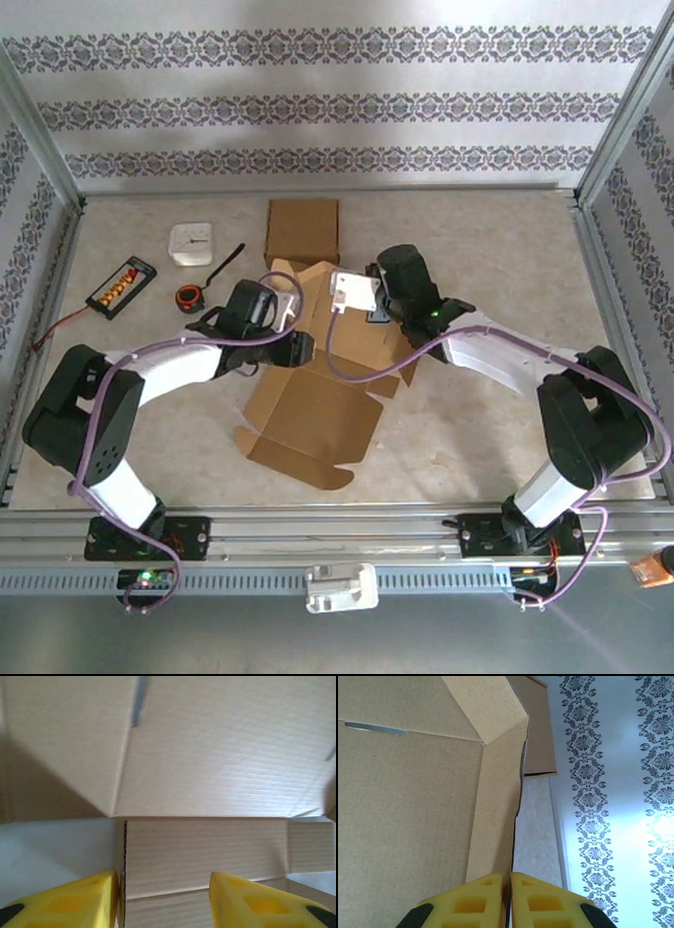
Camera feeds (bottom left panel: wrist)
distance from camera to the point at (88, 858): 12.8 cm
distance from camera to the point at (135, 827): 14.2 cm
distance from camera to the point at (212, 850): 16.3 cm
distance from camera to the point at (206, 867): 15.9 cm
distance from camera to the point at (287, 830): 20.0 cm
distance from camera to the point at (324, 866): 21.5 cm
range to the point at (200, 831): 16.1 cm
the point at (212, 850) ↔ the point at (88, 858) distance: 8.6 cm
